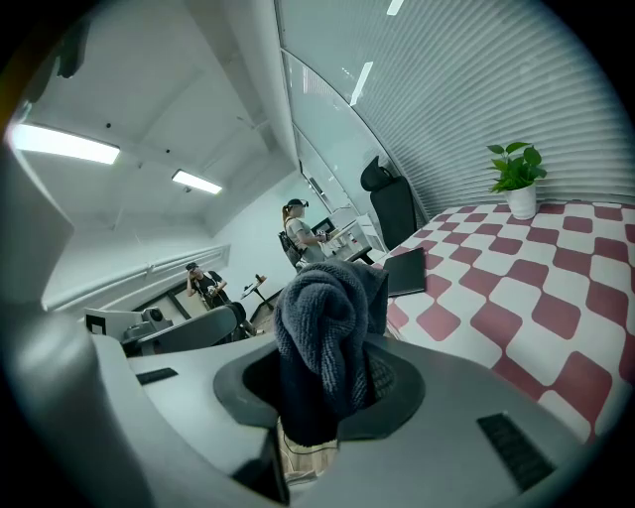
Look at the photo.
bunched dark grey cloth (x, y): (x=326, y=333)
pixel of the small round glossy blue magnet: not in this picture
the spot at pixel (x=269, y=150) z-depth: 3.2 m
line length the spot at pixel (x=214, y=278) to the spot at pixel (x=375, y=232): 2.8 m
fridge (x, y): not in view
